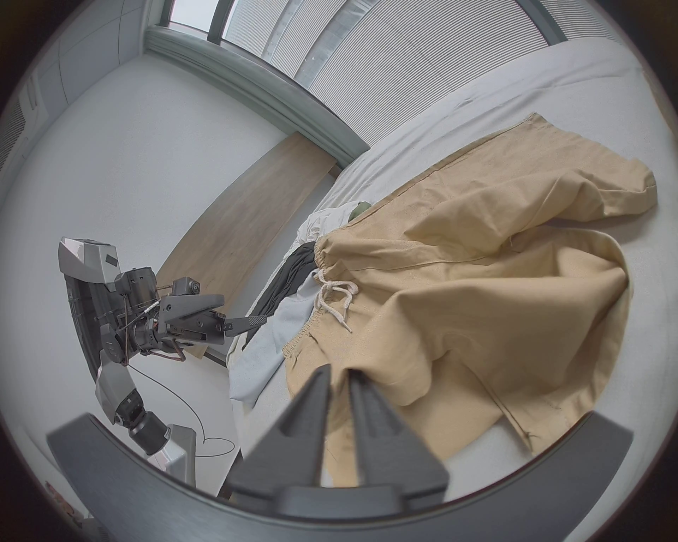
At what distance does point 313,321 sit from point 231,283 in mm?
696

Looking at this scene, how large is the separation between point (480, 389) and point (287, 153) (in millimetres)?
1375

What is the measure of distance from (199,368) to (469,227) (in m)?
1.04

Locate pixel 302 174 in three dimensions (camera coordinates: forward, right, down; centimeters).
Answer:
(109.7, -23.5, -62.8)

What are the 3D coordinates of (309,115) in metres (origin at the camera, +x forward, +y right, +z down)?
(0.963, -0.194, -1.017)

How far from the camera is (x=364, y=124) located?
100.8cm

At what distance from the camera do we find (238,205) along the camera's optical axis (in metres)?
0.88

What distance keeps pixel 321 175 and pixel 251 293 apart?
2.918 feet

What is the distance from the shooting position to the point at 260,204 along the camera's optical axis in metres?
0.94

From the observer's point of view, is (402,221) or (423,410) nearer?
(423,410)

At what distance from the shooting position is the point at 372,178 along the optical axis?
0.53 metres

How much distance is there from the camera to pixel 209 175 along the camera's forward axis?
83.4cm

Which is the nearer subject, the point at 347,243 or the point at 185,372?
the point at 347,243

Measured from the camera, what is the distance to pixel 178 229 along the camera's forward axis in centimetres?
72.6

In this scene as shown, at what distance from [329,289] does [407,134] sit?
68.5 cm

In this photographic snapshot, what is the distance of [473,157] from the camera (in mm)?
204

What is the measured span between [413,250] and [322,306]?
0.16m

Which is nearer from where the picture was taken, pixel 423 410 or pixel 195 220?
pixel 423 410

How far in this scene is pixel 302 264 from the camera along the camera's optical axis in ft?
1.44

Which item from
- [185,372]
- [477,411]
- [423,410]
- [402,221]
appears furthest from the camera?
[185,372]

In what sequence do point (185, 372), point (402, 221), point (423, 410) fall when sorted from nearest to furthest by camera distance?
1. point (423, 410)
2. point (402, 221)
3. point (185, 372)

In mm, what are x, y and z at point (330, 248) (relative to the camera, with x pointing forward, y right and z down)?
(275, -13, -34)

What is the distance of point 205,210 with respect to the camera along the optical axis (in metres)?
0.79
